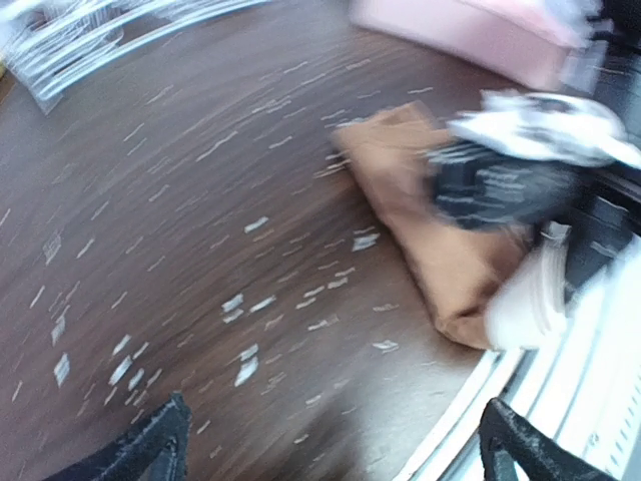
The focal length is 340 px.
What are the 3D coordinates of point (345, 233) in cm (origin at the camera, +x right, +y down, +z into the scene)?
(0.9, -1.0, 20.7)

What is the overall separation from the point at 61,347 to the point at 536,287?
0.821 ft

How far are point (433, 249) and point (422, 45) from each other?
32.8 cm

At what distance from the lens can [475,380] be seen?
0.572 feet

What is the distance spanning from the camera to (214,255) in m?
0.186

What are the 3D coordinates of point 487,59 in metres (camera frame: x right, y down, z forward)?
(0.204, -0.246, 0.356)

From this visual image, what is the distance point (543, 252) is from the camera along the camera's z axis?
144mm

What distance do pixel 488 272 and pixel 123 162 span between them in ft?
0.839

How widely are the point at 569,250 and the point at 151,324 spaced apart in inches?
8.37

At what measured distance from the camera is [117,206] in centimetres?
18.9

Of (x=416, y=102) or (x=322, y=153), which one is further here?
(x=416, y=102)

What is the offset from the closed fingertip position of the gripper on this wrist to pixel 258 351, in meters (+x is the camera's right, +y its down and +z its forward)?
(-0.037, -0.001, 0.070)

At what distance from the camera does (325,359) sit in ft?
0.549

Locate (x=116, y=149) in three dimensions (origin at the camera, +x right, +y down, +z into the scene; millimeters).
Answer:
(-161, -76, 212)

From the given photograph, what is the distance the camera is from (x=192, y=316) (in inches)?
6.54

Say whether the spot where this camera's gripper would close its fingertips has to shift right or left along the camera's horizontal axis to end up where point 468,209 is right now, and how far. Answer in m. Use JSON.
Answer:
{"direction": "right", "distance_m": 0.043}

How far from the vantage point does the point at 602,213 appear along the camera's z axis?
0.378 ft

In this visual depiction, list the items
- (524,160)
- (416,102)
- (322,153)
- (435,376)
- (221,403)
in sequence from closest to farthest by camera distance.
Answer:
(524,160), (221,403), (435,376), (322,153), (416,102)

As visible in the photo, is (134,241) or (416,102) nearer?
(134,241)

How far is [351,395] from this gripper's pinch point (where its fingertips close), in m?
0.071

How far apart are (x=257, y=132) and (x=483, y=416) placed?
229mm

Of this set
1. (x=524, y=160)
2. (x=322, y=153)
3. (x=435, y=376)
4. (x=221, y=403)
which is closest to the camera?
(x=524, y=160)

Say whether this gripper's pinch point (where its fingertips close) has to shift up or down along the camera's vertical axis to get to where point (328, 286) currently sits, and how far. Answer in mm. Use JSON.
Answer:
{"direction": "up", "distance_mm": 32}

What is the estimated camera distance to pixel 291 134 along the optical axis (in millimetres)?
244

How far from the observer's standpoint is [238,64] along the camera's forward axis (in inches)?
11.21

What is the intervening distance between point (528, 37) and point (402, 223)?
1.100 feet
